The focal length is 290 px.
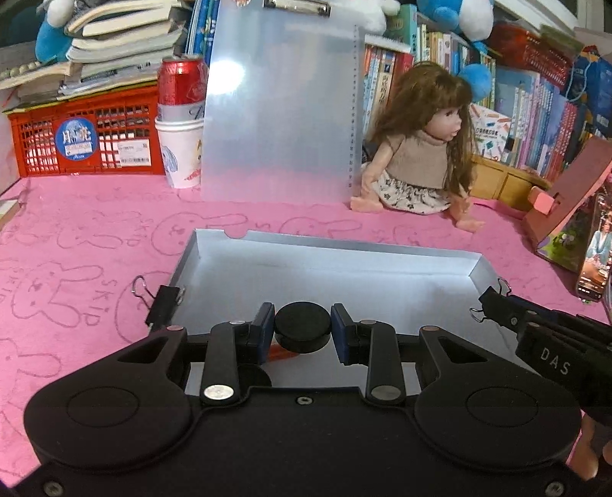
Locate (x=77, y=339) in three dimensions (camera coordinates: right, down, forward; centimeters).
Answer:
(-17.6, 7.6, 15.9)

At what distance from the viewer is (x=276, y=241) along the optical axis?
252 millimetres

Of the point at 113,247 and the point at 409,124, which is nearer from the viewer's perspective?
the point at 113,247

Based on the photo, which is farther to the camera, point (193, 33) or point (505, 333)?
point (193, 33)

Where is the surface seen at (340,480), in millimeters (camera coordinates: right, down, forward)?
(6, 41, 36)

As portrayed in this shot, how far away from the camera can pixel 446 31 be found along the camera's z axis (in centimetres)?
37.7

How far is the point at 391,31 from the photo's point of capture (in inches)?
15.40

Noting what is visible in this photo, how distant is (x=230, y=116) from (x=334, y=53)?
180 millimetres

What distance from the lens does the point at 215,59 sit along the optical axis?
1.023 ft

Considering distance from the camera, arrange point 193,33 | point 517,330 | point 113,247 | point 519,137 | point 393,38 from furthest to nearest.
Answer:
point 519,137
point 393,38
point 193,33
point 113,247
point 517,330

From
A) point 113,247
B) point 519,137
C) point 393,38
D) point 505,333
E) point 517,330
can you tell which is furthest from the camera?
point 519,137

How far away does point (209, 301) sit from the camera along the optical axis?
0.21 metres

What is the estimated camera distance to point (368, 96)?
0.39 m

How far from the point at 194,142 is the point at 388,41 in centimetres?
33.4

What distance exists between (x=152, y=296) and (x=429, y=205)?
0.40 meters

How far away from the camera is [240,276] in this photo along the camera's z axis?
241mm

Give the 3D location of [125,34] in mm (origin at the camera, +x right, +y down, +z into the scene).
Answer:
(-256, -296, 266)

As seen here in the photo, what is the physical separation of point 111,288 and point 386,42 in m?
0.49

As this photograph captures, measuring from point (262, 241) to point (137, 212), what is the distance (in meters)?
0.18

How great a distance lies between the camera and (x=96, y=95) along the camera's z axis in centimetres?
30.3

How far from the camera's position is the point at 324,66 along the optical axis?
0.35m

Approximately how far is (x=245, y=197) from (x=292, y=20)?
0.27m

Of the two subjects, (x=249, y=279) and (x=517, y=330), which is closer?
(x=517, y=330)
